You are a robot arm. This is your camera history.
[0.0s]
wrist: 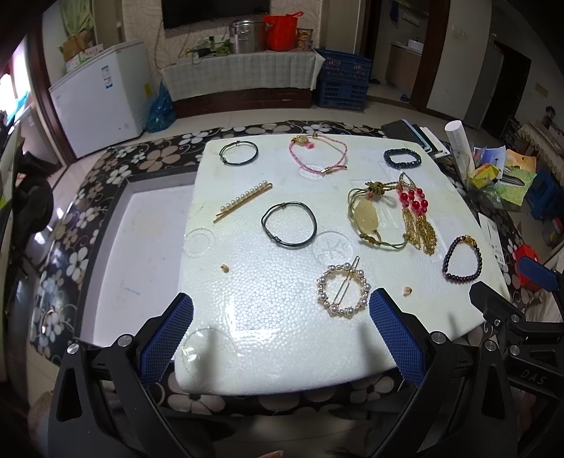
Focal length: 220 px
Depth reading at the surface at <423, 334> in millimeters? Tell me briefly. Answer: Estimated at 66mm.
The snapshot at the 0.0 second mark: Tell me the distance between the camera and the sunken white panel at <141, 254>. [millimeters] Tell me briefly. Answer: 267mm, roughly.
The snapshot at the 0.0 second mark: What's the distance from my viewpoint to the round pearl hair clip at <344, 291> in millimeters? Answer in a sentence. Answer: It's roughly 150mm from the lens.
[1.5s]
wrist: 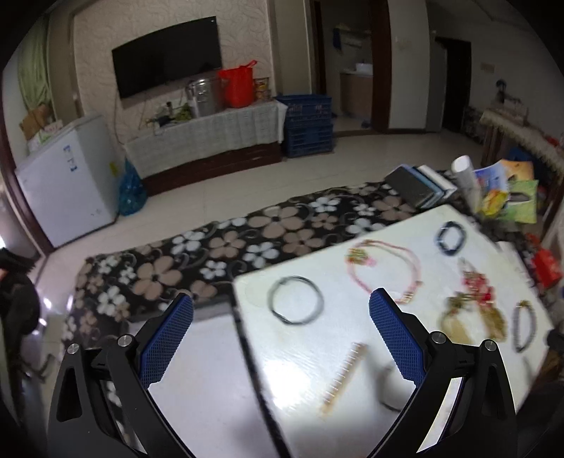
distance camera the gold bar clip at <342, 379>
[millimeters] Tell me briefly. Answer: Around 130mm.
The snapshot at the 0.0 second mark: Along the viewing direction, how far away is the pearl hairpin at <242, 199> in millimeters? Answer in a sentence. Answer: It's roughly 197mm from the lens.
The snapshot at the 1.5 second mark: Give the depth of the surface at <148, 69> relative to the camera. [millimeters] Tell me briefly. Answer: Roughly 1095mm from the viewpoint.
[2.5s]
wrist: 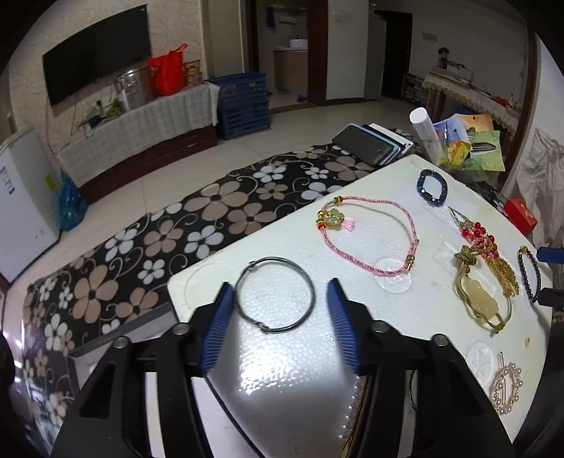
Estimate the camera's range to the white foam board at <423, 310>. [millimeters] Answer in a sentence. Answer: It's 110mm away.
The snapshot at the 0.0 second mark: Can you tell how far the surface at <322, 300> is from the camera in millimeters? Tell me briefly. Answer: 146mm.
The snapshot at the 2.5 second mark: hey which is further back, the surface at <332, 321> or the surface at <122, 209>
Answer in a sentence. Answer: The surface at <122, 209> sits farther back.
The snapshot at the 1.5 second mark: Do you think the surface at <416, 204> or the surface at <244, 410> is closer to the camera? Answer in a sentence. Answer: The surface at <244, 410> is in front.
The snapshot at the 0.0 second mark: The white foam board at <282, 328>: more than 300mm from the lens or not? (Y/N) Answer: N
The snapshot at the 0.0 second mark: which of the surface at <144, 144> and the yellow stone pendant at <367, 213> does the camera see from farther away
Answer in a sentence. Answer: The surface at <144, 144> lies farther out.
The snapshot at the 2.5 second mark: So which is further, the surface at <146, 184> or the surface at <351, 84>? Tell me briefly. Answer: Probably the surface at <351, 84>.
